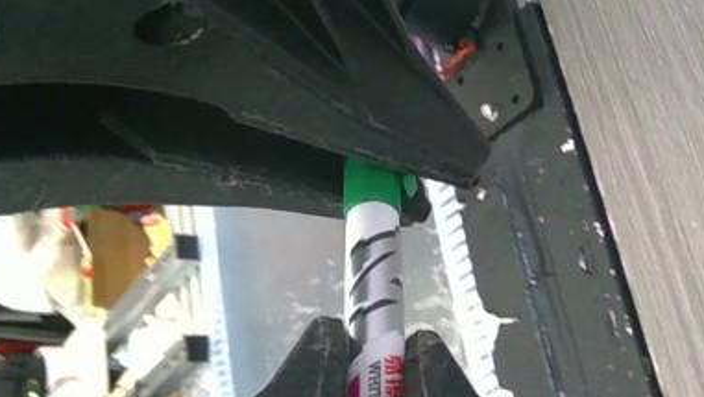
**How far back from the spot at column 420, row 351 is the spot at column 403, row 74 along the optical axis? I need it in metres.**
0.035 m

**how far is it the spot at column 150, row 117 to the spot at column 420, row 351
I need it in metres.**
0.061 m

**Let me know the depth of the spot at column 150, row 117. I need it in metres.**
0.139 m

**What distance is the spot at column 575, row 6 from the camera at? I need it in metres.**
0.474 m

